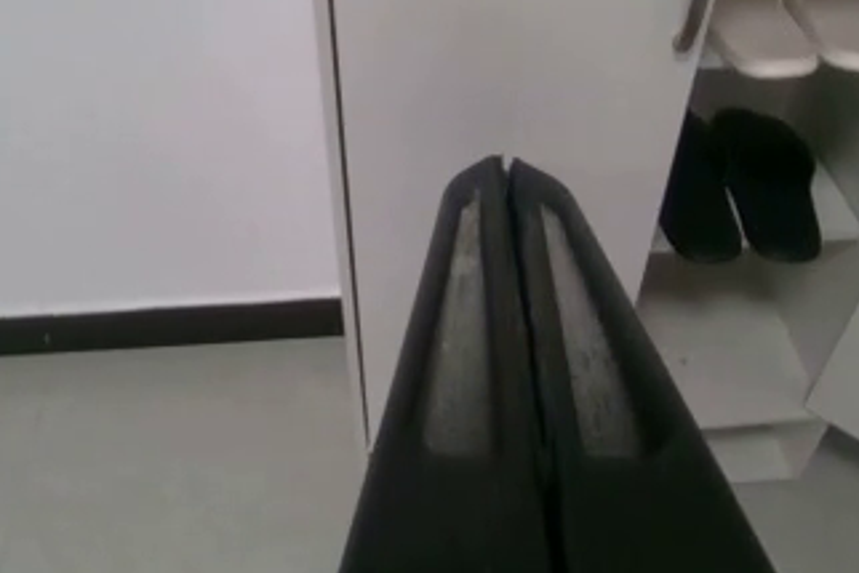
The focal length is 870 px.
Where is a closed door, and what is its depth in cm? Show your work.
Pixel: (518, 57)
Opposite edges: (333, 140), (677, 127)
Apparent span = √((677 − 333)² + (140 − 127)²) = 344 px
Real span ≈ 28.1 cm
Depth = focal length × real span ÷ apparent span = 870 × 28.1 ÷ 344 = 71.1 cm
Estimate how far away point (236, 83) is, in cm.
102.0
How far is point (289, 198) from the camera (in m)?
1.159
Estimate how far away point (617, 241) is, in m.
0.811
